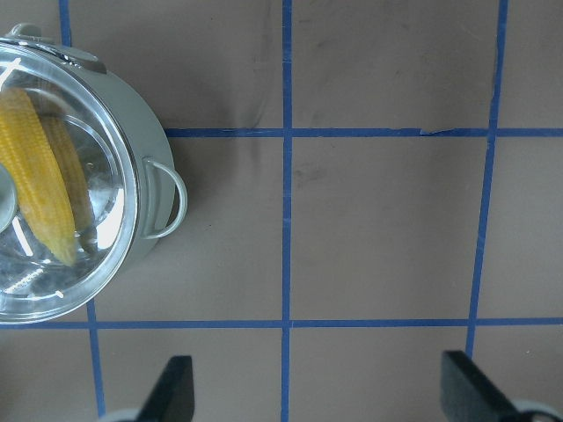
Depth reading at the pot seen at <149, 149>? I need it in centimeters.
Answer: 37.6
Which way should I jog the tool to line it up with the pot seen at <149, 149>, left or right?
Answer: left
gripper cam: up or down to line up with the pot seen at <149, 149>?
Answer: up
